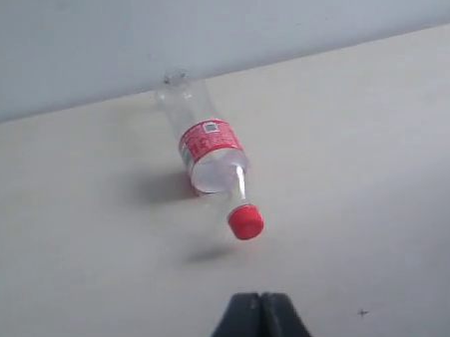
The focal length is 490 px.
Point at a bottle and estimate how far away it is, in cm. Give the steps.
Location: (216, 161)
Endpoints: (185, 165), (239, 144)
Apparent span = √((239 − 185)² + (165 − 144)²) = 58 px
True span ≈ 5.9 cm
Depth = focal length × true span ÷ apparent span = 490 × 5.9 ÷ 58 = 49.8 cm
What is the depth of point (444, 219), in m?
0.503
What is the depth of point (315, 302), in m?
0.438
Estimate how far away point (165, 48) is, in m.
0.618
